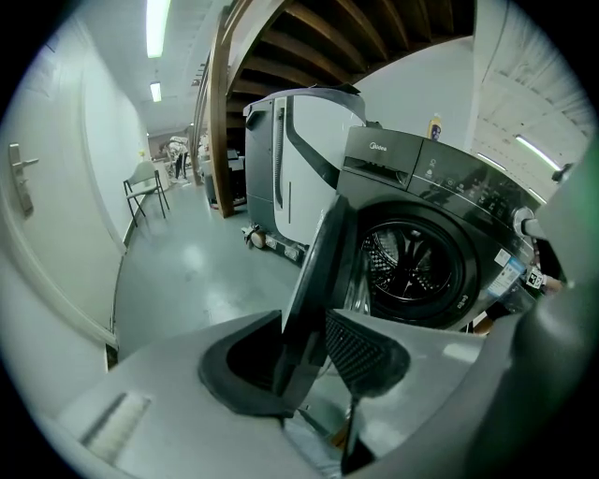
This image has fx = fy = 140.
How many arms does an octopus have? Eight arms.
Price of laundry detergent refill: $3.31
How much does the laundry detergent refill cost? The laundry detergent refill costs $3.31.
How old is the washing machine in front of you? I can't tell how old it is from this picture.
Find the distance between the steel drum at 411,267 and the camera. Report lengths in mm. 715
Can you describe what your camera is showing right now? I see a dark front-loading washing machine with its round door open, in a room with a grey floor, a wooden staircase, a chair and a door on the left, with my gripper in the foreground.
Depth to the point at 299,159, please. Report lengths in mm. 609
